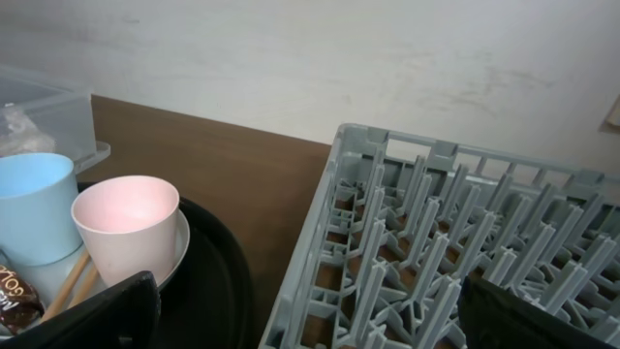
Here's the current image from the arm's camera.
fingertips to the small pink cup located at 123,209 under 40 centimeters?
yes
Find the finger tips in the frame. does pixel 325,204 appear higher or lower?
higher
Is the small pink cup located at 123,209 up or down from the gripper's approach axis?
down
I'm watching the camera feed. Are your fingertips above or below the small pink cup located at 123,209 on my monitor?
below
